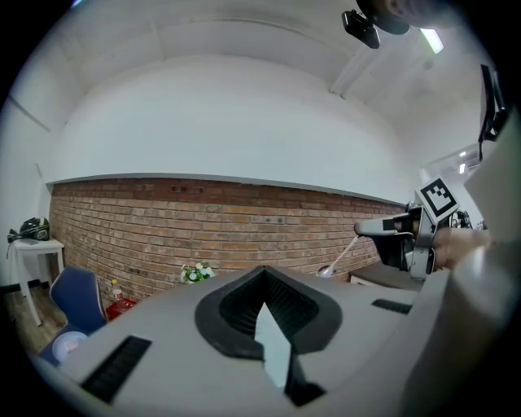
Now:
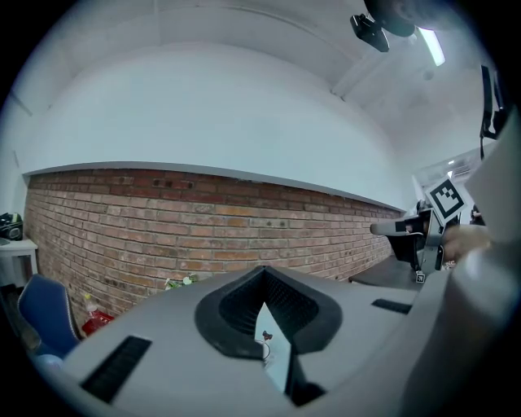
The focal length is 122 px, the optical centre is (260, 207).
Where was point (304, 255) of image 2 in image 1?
[301, 248]
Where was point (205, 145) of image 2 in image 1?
[211, 157]
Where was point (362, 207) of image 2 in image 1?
[364, 203]
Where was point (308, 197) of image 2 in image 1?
[304, 196]
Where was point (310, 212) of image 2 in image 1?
[307, 209]
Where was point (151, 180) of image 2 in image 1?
[169, 186]
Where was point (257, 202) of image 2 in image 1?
[257, 202]
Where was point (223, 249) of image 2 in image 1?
[229, 241]
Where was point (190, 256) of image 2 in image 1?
[202, 247]
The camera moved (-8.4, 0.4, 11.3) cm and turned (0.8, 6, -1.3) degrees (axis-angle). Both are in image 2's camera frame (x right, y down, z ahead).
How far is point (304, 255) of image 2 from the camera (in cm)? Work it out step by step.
Same point in image 1: (301, 248)
Lens distortion: small
With the camera's turn undone = (301, 248) rotated by (-0.8, -6, 1.3) degrees = (286, 249)
Shift in x = 286 - 304 = -18 px
Pixels from centre = 286 - 260 = 26 px
Depth = (focal length * move right - pixels from centre * move ahead) / shift = (122 * (-8.4) - 26 * 11.3) / (-18) = (-1024.8 - 293.8) / (-18) = -1318.6 / (-18) = 73.3 cm
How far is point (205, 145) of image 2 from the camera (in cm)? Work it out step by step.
Same point in image 1: (211, 157)
Lens distortion: too large to triangulate
Depth ≈ 49.8 cm
